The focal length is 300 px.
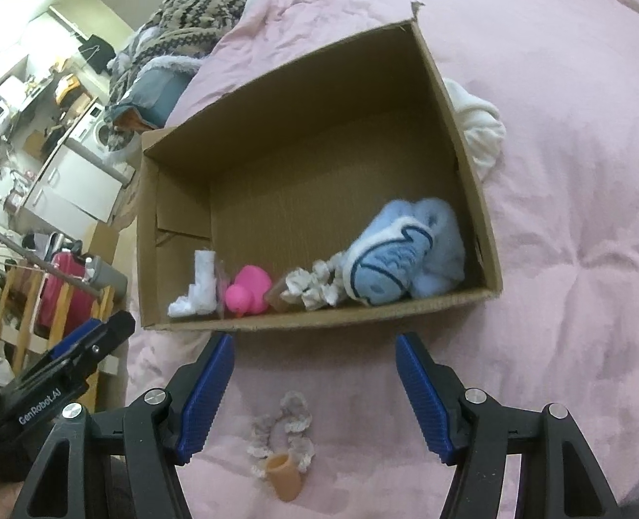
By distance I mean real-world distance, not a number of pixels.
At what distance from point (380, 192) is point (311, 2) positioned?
1.023 metres

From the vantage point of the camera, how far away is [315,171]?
28.8 centimetres

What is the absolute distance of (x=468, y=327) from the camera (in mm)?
187

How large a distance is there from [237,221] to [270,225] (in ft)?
0.154

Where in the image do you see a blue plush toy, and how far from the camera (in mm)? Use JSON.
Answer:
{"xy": [405, 254], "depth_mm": 174}

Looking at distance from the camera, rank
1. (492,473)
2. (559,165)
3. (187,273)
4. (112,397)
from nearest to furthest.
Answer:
(492,473)
(559,165)
(187,273)
(112,397)

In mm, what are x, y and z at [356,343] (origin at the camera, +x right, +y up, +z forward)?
(29, -66, 230)

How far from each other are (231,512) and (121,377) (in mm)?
1435

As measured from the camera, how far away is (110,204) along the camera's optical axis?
2285mm

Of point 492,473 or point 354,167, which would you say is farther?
point 354,167

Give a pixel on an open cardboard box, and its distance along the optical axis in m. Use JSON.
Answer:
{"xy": [319, 158], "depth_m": 0.287}

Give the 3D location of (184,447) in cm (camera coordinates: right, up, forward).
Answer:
(-3.5, -4.9, 6.2)

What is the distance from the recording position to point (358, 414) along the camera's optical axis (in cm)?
20.1

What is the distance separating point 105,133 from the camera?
7.145ft

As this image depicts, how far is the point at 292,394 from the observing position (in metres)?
0.235

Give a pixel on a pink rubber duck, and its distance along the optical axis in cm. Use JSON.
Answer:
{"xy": [249, 291], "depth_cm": 27.7}

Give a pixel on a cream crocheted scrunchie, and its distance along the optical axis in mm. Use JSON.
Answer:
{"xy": [283, 431], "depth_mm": 220}

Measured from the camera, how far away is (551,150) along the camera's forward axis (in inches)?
8.19

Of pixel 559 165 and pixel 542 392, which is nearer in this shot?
pixel 542 392

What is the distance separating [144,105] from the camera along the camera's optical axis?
495mm

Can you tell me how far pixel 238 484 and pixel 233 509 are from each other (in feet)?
0.084

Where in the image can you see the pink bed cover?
(589, 215)
